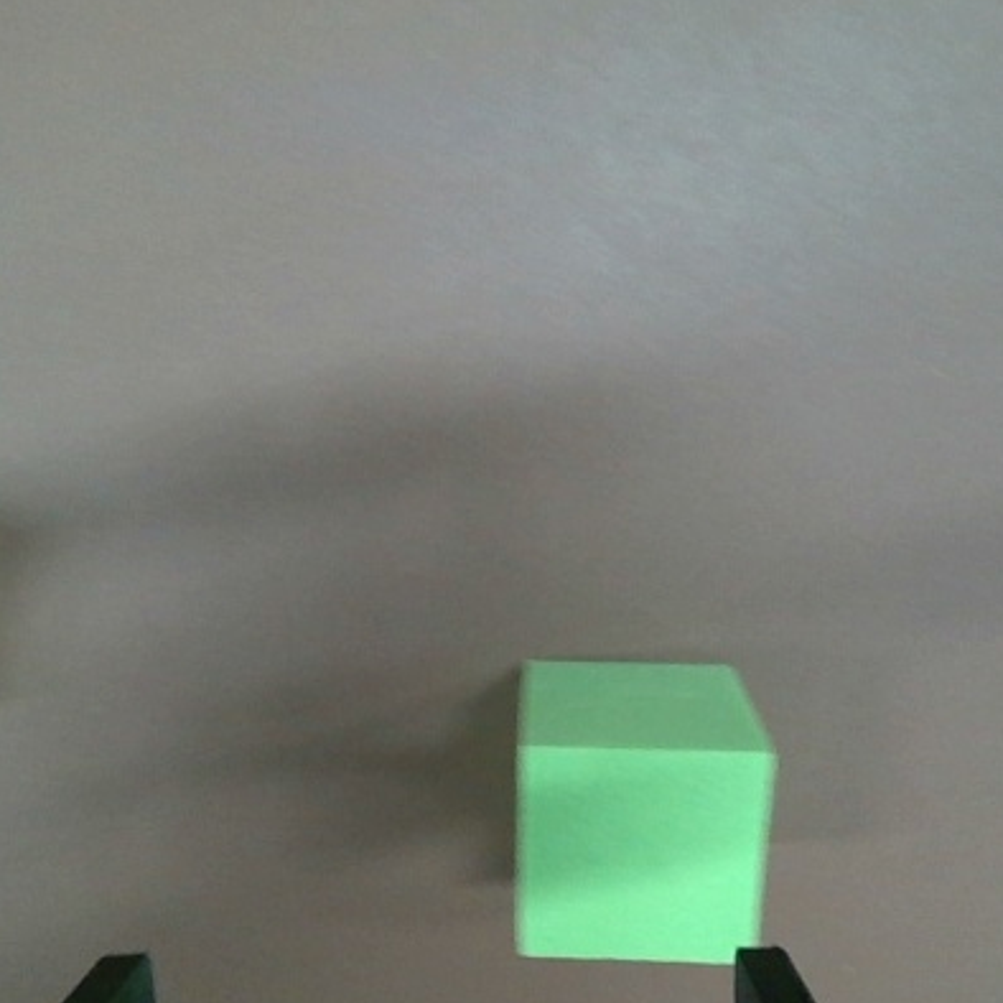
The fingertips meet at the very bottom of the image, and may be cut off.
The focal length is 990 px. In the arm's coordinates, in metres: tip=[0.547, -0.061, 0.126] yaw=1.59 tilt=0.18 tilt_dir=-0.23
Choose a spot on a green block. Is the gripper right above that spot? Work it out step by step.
Green block: at (645, 759)
Where the gripper would land: (490, 680)
Error right in the image ≈ 0.040 m
Error up in the image ≈ 0.001 m
Image right, in the arm's axes = (cos(yaw), sin(yaw)) = (cos(1.59), sin(1.59)) = (-0.019, 1.000)
Image up, in the arm's axes = (-sin(yaw), cos(yaw)) = (-1.000, -0.019)
Move = error right × image right + error up × image up = 0.040 × (-0.019, 1.000) + 0.001 × (-1.000, -0.019) = (-0.002, 0.040) m
New position = tip + move = (0.547, -0.061) + (-0.002, 0.040) = (0.545, -0.021) m
Length of the move = √((-0.002)² + 0.040²) = 0.040 m
Lined up (within 0.02 m)? 0.040 ≥ 0.02, so no
